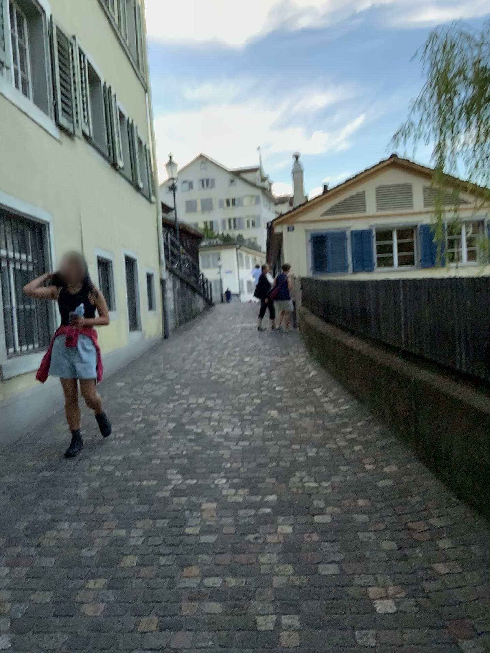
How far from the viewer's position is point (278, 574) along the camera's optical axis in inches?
105

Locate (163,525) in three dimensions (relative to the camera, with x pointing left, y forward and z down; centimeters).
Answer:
(47, 318, 120)

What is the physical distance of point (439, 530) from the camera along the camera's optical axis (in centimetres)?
301

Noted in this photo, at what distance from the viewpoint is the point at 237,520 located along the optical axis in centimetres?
323

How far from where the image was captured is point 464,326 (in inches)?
130

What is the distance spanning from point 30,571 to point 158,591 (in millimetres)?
692

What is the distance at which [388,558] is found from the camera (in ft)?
9.09

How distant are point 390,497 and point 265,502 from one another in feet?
2.60

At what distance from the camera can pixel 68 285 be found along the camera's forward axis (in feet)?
14.9

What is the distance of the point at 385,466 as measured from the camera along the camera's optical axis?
3973 mm

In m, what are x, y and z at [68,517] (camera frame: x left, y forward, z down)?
(1.06, 3.31, 1.20)

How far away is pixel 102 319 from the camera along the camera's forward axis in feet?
15.1

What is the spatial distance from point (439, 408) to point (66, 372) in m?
2.83

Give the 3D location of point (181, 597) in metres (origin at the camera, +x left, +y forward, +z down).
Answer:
(0.28, 2.48, 1.26)

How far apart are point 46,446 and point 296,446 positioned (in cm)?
211

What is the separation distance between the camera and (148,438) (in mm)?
4887

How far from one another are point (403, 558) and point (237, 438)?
226 cm
